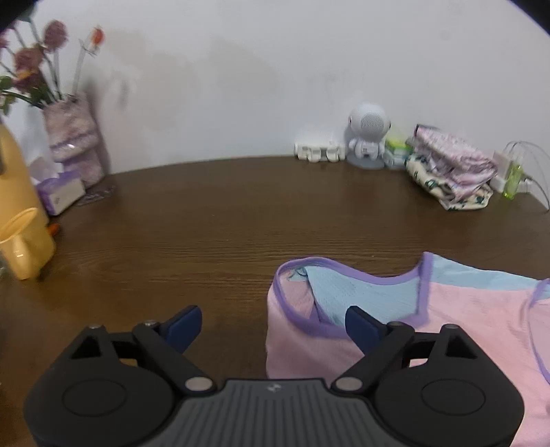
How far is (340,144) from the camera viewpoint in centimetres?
51.1

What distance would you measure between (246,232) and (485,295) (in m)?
0.302

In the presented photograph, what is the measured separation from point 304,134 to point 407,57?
0.305 meters

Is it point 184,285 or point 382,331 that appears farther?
point 184,285

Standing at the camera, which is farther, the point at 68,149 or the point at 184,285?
the point at 68,149

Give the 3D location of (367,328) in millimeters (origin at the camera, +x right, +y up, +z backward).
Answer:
(44, -37, -114)

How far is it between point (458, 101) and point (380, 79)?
21.5cm

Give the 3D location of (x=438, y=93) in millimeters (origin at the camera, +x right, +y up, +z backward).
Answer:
(371, 361, -417)

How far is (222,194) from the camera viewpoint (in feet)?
1.347

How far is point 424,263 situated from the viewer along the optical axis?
0.257 m

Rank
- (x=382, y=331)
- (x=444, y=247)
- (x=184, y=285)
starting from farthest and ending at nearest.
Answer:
1. (x=444, y=247)
2. (x=184, y=285)
3. (x=382, y=331)

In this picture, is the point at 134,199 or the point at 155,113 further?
the point at 155,113

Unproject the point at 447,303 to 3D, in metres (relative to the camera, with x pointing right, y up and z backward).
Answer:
(0.172, -0.053, -0.213)

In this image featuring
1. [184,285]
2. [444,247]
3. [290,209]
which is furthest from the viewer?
[290,209]

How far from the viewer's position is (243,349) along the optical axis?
200 millimetres

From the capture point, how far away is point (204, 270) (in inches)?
10.79

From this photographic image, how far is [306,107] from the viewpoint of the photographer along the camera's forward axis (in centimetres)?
48.0

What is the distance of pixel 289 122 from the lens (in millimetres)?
502

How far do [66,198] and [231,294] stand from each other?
0.479 meters

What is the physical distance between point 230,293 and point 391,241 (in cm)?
20.5

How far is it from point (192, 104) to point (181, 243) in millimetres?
358

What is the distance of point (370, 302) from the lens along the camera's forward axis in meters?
0.221

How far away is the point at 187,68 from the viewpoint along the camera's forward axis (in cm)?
42.3
